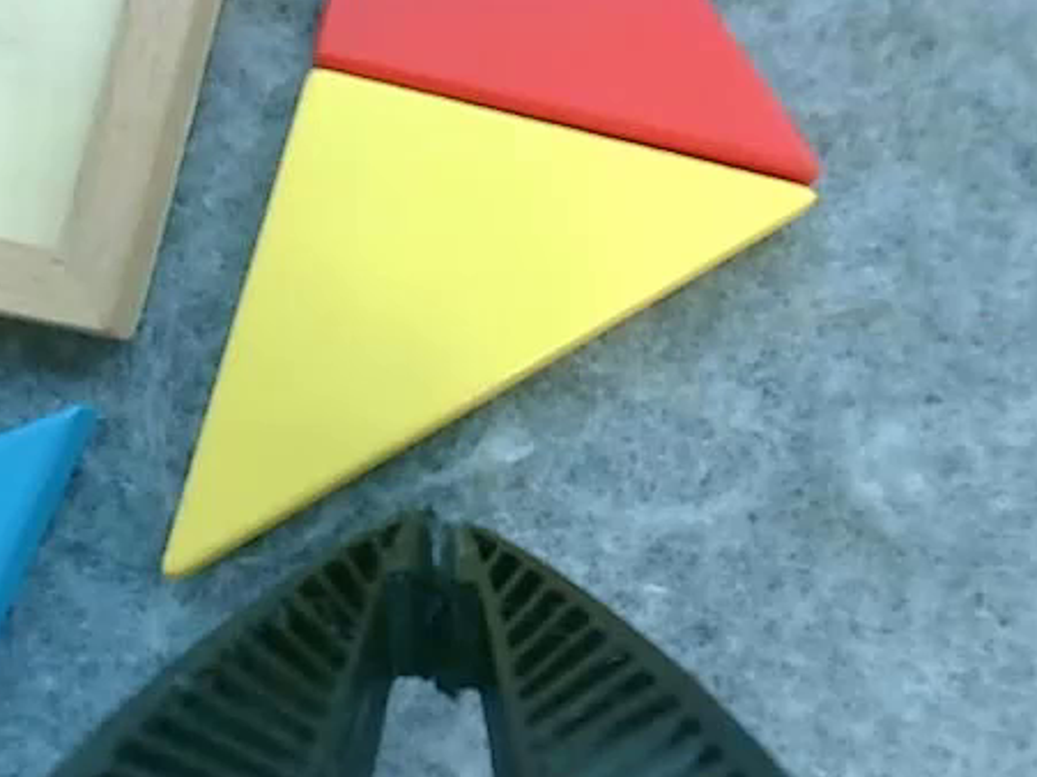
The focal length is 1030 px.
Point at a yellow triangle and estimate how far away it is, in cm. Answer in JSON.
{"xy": [449, 242], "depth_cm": 13.1}
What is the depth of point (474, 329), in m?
0.129
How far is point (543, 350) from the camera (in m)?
0.129
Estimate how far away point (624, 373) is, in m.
0.138
